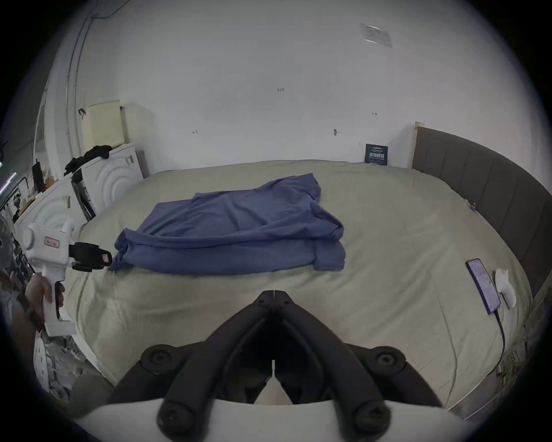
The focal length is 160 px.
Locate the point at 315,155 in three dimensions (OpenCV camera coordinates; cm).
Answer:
(26.0, -43.6, 100.1)

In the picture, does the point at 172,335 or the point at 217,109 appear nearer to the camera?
the point at 172,335

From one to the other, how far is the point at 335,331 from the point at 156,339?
27.3cm

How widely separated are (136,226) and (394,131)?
4.883 feet

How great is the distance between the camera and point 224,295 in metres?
0.246

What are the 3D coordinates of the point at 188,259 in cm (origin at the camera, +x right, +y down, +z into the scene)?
(-18.4, 7.9, 30.6)

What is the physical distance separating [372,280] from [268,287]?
184 millimetres

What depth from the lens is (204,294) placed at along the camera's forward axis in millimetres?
246

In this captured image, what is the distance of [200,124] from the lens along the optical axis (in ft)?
3.139

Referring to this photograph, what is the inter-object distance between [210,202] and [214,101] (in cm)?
86.0

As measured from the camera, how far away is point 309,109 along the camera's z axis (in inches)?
33.24

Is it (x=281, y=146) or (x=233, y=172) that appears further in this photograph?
(x=281, y=146)

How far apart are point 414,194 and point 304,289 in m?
0.596

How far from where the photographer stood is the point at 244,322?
7.0 cm

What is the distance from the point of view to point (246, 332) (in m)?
0.064

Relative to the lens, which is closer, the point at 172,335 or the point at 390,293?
the point at 172,335

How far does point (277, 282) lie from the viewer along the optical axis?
0.868 ft

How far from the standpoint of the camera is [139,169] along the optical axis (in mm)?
1051

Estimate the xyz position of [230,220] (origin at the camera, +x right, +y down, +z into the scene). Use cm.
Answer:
(-11.9, -0.3, 41.3)

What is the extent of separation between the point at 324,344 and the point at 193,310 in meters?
0.246

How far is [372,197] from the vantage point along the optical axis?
487 millimetres

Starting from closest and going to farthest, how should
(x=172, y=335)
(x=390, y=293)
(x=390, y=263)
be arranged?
(x=172, y=335) < (x=390, y=293) < (x=390, y=263)

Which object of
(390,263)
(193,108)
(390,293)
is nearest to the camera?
(390,293)
